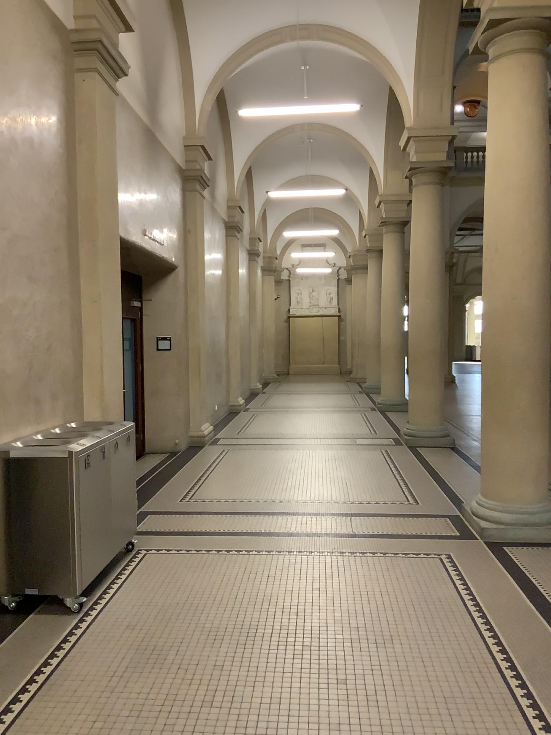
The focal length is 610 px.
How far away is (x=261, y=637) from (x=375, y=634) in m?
0.63

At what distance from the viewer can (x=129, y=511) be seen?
4.51 m

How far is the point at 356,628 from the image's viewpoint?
11.2ft

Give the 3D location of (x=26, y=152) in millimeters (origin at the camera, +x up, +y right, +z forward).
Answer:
(1416, -1698, 4172)

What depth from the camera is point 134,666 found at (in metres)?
3.07

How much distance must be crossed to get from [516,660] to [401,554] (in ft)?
4.87

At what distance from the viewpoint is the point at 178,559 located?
14.7 ft

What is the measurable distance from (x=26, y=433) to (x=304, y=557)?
7.16 feet

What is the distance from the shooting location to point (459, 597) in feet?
12.4

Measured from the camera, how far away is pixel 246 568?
432 centimetres

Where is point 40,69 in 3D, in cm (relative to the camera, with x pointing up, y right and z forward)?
(209, -169, 439)

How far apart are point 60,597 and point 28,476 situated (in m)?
0.78

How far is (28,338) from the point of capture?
4.29 metres

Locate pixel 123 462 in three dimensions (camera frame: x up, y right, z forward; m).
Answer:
(-0.74, -1.08, 4.39)

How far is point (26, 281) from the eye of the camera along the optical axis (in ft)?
13.9

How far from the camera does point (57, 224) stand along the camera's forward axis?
487 cm
